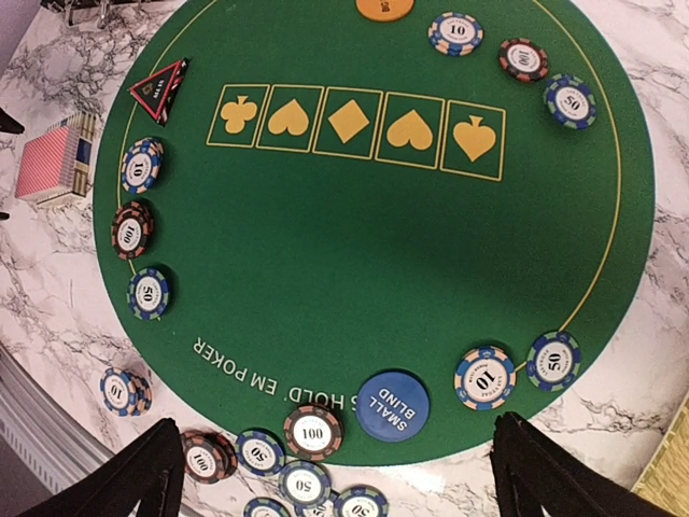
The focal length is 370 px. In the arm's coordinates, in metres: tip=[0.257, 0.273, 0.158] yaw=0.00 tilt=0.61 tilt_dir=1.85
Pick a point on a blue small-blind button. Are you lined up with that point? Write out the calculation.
Blue small-blind button: at (391, 405)
Where the gripper would land, going straight down: (380, 362)
Offset right in the image: about 0.007 m
Offset up in the image: about -0.028 m
Image right, in the arm's axes = (cos(yaw), sin(yaw)) = (cos(0.00), sin(0.00)) = (1.000, 0.000)
Image up, in the arm's axes = (-sin(yaw), cos(yaw)) = (0.000, 1.000)
Move = offset right * image right + offset up * image up = 0.007 * (1.000, 0.000) + (-0.028) * (0.000, 1.000) = (0.007, -0.028) m
Target = tip + move = (0.257, 0.273) + (0.007, -0.028) = (0.264, 0.245) m
Length of the move = sqrt(0.007^2 + (-0.028)^2) = 0.029 m
Lined up (within 0.02 m)? 0.029 >= 0.02, so no
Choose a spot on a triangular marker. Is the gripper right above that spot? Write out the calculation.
Triangular marker: at (159, 88)
Where the gripper would land, going straight down: (380, 362)
Offset right in the image: about -0.184 m
Offset up in the image: about 0.225 m
Image right, in the arm's axes = (cos(yaw), sin(yaw)) = (cos(0.00), sin(0.00)) = (1.000, 0.000)
Image up, in the arm's axes = (-sin(yaw), cos(yaw)) = (0.000, 1.000)
Move = offset right * image right + offset up * image up = -0.184 * (1.000, 0.000) + 0.225 * (0.000, 1.000) = (-0.184, 0.225) m
Target = tip + move = (0.257, 0.273) + (-0.184, 0.225) = (0.073, 0.498) m
Length of the move = sqrt((-0.184)^2 + 0.225^2) = 0.291 m
Lined up (within 0.02 m)? 0.291 >= 0.02, so no
